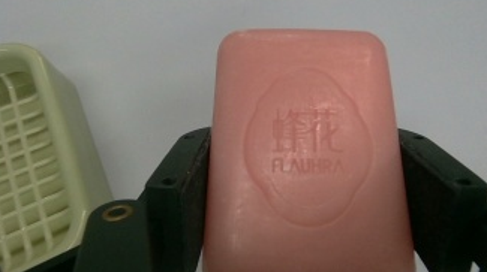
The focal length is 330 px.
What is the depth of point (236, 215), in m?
0.078
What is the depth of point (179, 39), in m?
0.212
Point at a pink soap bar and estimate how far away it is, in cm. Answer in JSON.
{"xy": [309, 162], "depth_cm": 8.1}
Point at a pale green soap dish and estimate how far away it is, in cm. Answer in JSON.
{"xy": [5, 162], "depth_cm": 15.6}
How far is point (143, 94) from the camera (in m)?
0.194
